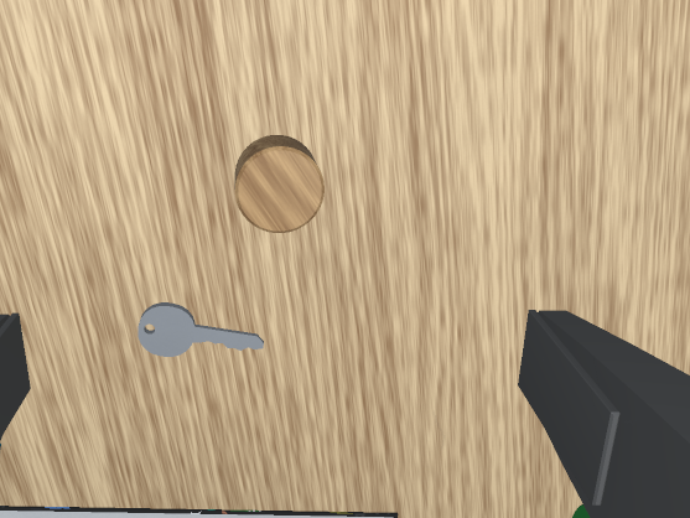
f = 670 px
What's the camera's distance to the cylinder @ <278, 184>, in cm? approx. 20.7 cm
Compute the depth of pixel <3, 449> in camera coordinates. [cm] approx. 25.0 cm
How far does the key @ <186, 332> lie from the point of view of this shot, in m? approx. 0.241 m
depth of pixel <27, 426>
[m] approx. 0.248 m
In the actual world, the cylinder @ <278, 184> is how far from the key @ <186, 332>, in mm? approx. 70 mm
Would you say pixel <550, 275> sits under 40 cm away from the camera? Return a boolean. true
